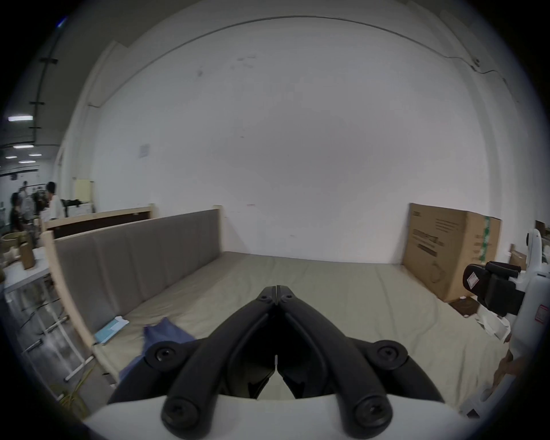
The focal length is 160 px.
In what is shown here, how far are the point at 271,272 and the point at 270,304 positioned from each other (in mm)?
920

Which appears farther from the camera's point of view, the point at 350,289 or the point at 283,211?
the point at 283,211

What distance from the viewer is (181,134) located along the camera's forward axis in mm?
1261

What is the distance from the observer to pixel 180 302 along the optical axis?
0.578 m

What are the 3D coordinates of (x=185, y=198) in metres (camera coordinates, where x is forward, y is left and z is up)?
(1.341, 0.818, 0.203)

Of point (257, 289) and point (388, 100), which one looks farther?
point (388, 100)

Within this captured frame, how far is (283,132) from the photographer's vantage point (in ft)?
3.613

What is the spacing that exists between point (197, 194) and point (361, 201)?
1.328 metres

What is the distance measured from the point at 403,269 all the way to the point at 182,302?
1409 mm

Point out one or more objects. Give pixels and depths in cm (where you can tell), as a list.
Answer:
- wrinkled olive-green sheet (342, 304): 63.2 cm
- plain white wall (283, 142): 111.2 cm
- grey padded headboard (133, 261): 49.3 cm
- large brown cardboard box (447, 252)
- pale blue flat packet (111, 328)
- crumpled blue fabric shirt (166, 335): 38.0 cm

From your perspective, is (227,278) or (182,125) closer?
(227,278)

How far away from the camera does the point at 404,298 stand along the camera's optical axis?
601mm

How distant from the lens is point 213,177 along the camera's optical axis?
1257 millimetres

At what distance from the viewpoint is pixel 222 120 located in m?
1.169

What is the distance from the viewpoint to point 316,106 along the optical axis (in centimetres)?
101.7

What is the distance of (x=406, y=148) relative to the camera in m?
0.925

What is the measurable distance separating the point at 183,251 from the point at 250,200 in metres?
0.620

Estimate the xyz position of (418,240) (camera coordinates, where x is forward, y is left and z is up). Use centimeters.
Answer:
(85.0, -101.1, -13.9)
